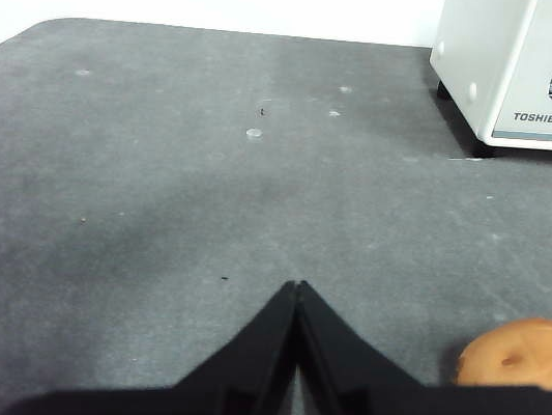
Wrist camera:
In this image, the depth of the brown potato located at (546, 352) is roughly 0.194 m.
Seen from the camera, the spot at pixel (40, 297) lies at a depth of 0.276 m.
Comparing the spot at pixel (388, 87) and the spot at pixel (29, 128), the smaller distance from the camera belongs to the spot at pixel (29, 128).
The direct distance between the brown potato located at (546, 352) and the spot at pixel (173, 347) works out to 0.178 m.
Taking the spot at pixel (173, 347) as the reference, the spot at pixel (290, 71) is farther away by 0.344 m.
